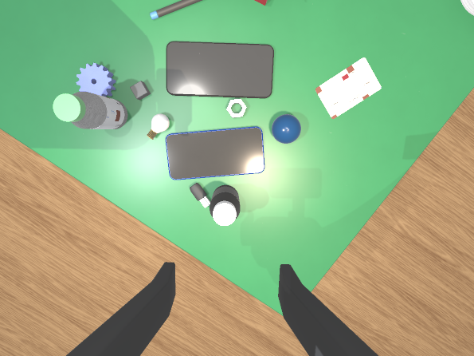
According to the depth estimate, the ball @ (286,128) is 44.2 cm from the camera.
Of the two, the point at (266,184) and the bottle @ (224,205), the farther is the point at (266,184).
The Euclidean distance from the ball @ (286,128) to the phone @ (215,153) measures 11.3 cm.
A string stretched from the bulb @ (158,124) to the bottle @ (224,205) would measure 16.0 cm.
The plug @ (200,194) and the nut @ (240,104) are 14.9 cm apart.
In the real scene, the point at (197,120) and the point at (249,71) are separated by 10.4 cm, point to point.
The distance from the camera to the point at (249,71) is 46.3 cm.
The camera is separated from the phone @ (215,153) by 47.9 cm.
